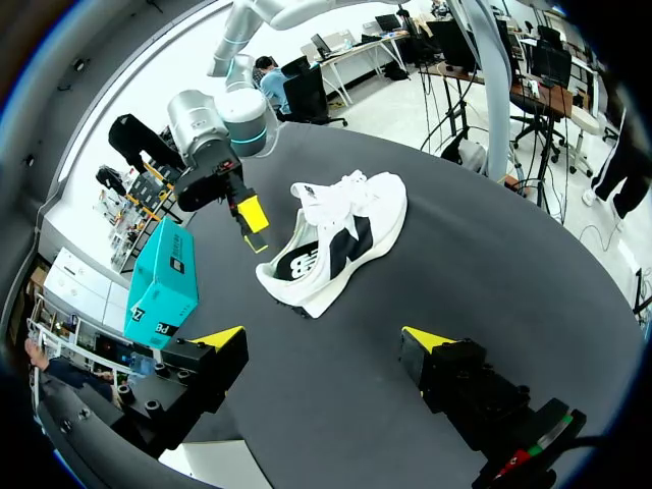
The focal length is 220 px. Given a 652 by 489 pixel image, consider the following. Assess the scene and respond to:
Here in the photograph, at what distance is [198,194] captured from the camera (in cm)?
27.1

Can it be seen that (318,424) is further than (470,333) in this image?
Yes

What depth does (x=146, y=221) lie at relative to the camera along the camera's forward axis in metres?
2.245

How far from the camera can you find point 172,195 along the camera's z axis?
2.712 metres

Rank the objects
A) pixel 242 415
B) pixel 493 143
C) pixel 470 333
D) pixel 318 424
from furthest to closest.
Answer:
pixel 493 143 > pixel 242 415 > pixel 318 424 > pixel 470 333

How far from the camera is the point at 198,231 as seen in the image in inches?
30.78

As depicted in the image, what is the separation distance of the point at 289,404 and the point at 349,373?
118mm

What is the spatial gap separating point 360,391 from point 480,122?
2272 mm

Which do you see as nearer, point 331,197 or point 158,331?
point 331,197

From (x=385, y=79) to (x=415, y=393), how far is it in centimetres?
406.9

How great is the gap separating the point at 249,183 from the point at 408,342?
0.786 metres

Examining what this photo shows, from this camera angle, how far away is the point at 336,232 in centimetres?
29.7

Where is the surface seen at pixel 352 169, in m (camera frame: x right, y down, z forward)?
(0.070, -0.194, 0.493)

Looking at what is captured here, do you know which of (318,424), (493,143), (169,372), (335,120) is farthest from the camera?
(335,120)

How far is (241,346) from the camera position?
0.096 meters

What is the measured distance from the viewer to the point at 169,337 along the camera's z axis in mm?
519

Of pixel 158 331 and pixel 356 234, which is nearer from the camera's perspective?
pixel 356 234

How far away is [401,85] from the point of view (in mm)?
2351

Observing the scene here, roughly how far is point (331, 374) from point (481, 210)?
1.173 ft

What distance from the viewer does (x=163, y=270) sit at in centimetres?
47.6

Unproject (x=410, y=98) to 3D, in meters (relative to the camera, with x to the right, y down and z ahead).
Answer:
(1.069, -1.885, 2.035)

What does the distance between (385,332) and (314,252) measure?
165mm

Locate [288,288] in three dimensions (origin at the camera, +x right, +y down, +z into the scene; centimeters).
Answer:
(-4.9, 5.4, 29.3)
